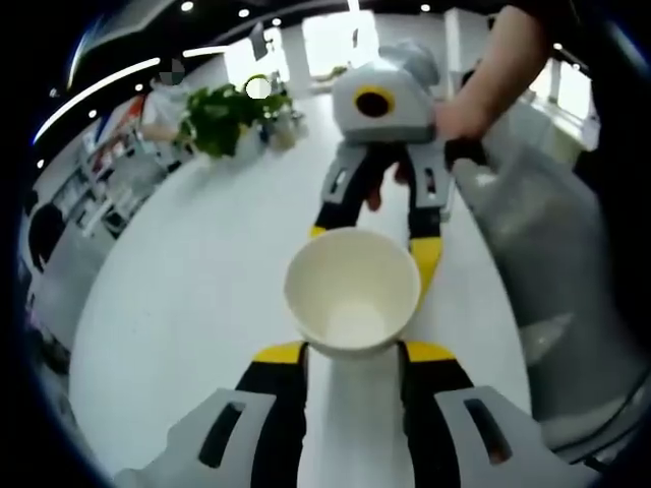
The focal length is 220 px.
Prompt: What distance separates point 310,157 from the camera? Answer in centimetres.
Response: Seen from the camera, point 310,157 lies at a depth of 54cm.

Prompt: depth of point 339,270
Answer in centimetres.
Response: Relative to the camera, point 339,270 sits at a depth of 14cm.

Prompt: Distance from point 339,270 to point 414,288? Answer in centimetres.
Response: Between point 414,288 and point 339,270, the distance is 5cm.

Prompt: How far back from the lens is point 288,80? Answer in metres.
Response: Point 288,80 is at a depth of 3.52m.

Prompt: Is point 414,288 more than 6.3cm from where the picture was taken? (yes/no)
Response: Yes.

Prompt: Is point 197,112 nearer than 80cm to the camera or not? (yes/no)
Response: Yes.

